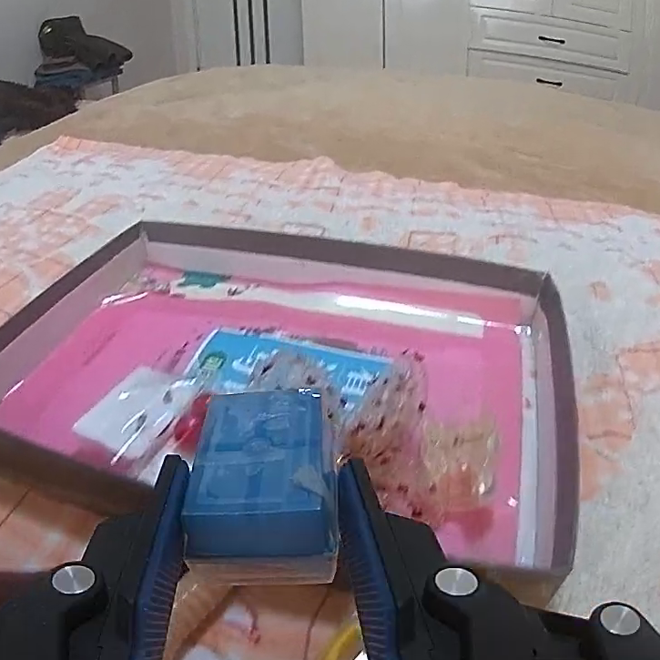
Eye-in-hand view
How much jaw opening does the blue case @ (258, 478) require? No need to be exact. approximately 3 centimeters
